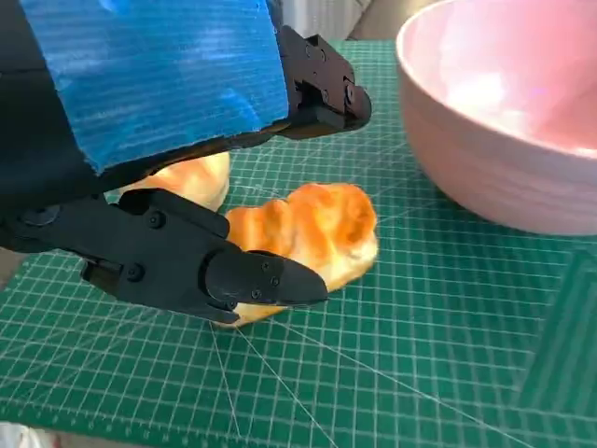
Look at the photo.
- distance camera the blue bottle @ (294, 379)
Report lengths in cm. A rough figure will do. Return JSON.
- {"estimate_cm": null}
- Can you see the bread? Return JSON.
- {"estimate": true}
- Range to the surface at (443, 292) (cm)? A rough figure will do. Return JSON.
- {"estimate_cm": 21}
